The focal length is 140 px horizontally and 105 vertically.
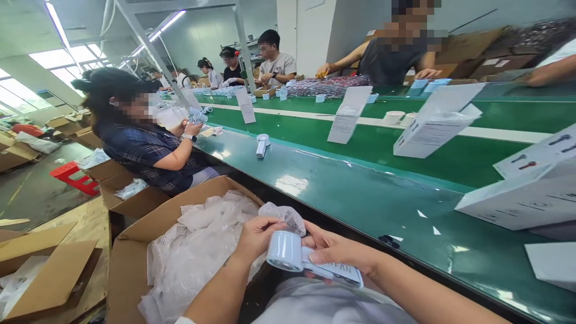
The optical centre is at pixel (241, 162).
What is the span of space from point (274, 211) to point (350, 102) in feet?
1.785

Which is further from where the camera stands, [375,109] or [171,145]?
[375,109]

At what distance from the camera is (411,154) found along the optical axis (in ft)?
1.517

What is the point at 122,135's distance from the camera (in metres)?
0.570

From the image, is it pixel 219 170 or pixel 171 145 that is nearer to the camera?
pixel 171 145

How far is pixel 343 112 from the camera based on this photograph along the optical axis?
0.500 m

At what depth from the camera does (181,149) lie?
0.735 meters

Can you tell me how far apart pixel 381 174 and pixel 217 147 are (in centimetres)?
72.8

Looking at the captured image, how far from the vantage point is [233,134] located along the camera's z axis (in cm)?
86.9

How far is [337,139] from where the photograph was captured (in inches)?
23.09

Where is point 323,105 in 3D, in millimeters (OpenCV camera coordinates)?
(551, -513, 952)

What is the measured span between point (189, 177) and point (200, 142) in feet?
0.978

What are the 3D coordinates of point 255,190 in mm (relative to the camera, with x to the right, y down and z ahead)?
(128, 334, 1283)

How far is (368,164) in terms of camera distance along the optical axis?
18.93 inches

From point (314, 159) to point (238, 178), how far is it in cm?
79.7

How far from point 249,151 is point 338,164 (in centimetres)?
39.5

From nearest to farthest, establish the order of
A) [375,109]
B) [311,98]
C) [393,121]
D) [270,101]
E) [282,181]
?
[282,181], [393,121], [375,109], [311,98], [270,101]

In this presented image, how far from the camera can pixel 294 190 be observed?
464 mm

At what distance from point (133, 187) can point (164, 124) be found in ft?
3.015

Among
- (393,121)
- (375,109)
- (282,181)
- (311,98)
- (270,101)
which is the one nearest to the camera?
(282,181)

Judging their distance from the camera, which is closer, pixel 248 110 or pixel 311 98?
pixel 248 110

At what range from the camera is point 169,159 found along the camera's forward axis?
68.8cm

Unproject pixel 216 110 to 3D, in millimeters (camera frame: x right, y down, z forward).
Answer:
(-235, -652, 1328)
